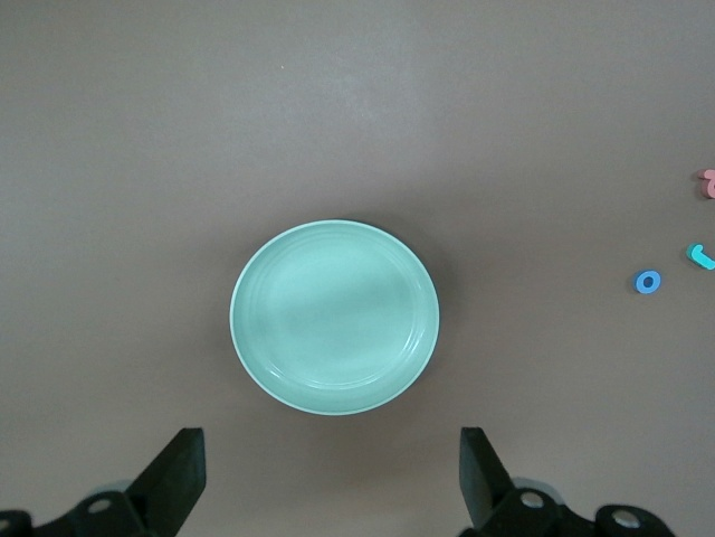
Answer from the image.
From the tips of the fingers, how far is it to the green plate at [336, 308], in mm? 268
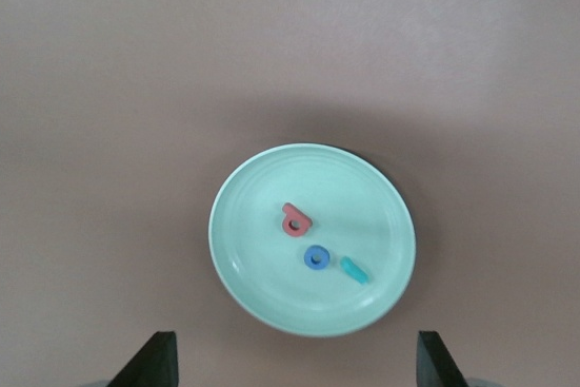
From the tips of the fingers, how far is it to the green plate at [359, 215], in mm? 237
